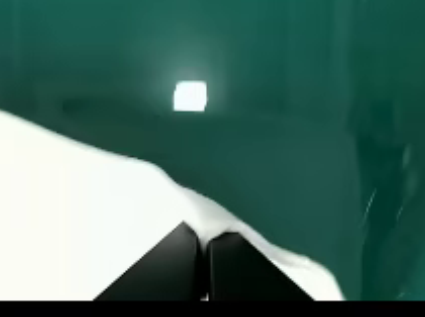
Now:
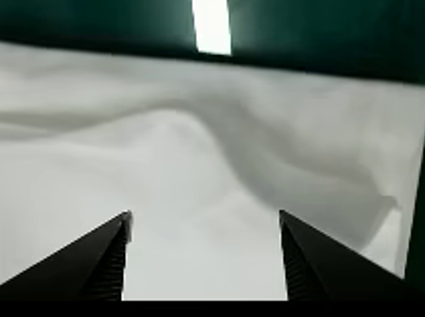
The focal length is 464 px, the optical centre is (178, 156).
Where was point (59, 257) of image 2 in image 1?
on the gripper
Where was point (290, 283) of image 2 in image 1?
on the gripper
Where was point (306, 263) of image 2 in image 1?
on the gripper
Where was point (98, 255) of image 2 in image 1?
on the gripper
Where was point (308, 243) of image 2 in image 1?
on the gripper
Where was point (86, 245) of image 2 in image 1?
on the gripper
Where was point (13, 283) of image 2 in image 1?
on the gripper
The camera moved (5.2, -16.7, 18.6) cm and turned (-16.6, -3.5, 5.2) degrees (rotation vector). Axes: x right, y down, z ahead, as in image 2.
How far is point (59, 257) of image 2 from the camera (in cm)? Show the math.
In image 1: it moves with the camera, so can't triangulate
Estimated depth ≈ 12.8 cm
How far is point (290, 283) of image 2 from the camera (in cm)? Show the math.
In image 1: it moves with the camera, so can't triangulate
Estimated depth ≈ 15.3 cm
